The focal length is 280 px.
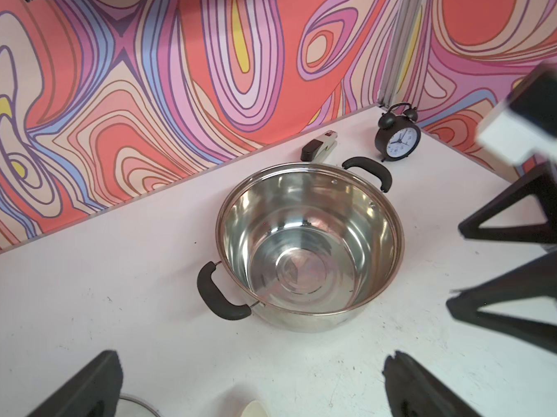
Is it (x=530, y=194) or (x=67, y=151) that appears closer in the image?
(x=530, y=194)

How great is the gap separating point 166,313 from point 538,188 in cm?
47.1

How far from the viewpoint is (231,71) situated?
60.3cm

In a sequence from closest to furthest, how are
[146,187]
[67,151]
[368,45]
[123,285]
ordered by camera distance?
[123,285] < [67,151] < [146,187] < [368,45]

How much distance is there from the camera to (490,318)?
0.691 ft

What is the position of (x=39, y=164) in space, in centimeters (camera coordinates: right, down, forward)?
(-45.7, -7.9, 48.6)

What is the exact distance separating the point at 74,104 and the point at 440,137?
0.874 metres

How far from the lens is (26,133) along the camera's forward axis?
0.452m

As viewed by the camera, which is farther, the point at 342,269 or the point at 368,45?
the point at 368,45

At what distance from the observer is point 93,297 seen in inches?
17.56

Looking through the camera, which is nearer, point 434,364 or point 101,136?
point 434,364

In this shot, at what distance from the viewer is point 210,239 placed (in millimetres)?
529

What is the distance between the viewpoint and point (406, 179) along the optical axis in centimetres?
63.8

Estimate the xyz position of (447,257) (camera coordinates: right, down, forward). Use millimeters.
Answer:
(287, 80, 506)

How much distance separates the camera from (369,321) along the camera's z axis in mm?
428

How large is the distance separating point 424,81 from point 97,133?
0.816 metres

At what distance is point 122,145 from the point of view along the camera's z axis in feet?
1.822

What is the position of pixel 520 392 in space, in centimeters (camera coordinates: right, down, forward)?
(30.0, 21.7, 37.3)

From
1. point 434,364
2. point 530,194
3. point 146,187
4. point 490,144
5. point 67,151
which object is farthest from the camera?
point 146,187

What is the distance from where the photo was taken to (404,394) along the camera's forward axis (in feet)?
0.283

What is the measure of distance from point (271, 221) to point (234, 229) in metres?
0.093

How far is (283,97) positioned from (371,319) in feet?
1.723

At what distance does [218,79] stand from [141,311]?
0.463m
